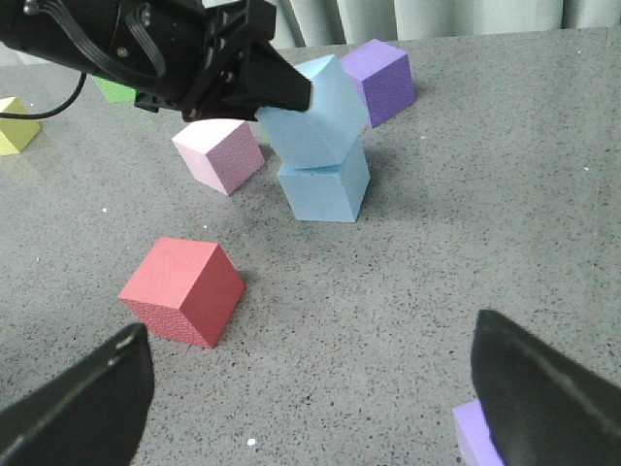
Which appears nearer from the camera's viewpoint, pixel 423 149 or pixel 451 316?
pixel 451 316

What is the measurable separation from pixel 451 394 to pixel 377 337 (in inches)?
2.52

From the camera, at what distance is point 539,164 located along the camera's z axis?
420 mm

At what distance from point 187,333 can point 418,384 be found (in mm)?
177

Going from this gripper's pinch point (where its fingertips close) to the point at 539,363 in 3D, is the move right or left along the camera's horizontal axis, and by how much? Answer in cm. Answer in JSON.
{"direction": "right", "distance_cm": 3.9}

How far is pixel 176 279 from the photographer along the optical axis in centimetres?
36.3

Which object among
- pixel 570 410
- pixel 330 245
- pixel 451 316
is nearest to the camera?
pixel 570 410

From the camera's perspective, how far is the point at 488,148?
45.2cm

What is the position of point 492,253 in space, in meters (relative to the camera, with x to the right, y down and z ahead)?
(0.143, 0.025, 0.371)

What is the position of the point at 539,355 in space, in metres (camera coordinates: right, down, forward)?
(0.043, 0.025, 0.090)

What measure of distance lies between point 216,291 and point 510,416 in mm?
305

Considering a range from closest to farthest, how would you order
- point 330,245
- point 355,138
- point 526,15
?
point 355,138 → point 330,245 → point 526,15

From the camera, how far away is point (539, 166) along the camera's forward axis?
418 millimetres

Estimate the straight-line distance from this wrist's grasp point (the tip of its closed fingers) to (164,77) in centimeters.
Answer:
22.0

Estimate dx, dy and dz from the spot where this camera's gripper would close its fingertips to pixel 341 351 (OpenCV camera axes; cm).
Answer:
(2.2, 6.3, 23.3)

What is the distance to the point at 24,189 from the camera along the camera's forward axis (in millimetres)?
644

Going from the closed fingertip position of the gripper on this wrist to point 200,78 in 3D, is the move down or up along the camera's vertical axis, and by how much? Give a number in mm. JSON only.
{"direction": "up", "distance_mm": 121}

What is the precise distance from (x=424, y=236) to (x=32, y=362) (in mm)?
362

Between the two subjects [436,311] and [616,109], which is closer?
[436,311]

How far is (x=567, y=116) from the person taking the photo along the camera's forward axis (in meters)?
0.450

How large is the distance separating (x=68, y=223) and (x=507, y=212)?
475mm

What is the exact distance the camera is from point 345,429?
31.1 cm

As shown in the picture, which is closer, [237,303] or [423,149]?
[237,303]

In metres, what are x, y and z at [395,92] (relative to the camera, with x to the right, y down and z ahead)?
(0.094, -0.138, 0.512)

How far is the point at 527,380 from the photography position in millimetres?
90

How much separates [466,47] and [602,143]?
226mm

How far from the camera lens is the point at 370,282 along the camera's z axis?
0.384 metres
